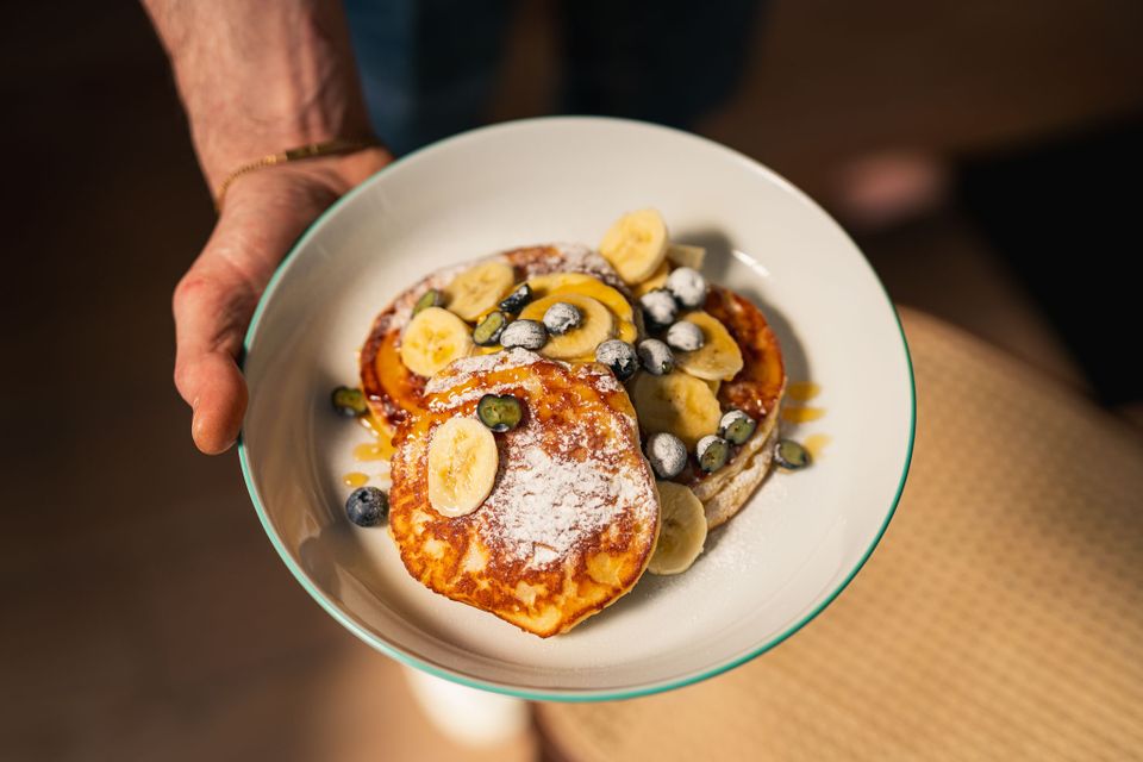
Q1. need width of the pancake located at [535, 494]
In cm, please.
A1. The pancake located at [535, 494] has a width of 9.6 cm.

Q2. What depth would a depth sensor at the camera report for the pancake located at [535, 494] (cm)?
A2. The range from the camera to the pancake located at [535, 494] is 45.8 cm.

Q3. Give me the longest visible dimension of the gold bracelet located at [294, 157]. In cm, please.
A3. The longest visible dimension of the gold bracelet located at [294, 157] is 6.9 cm.

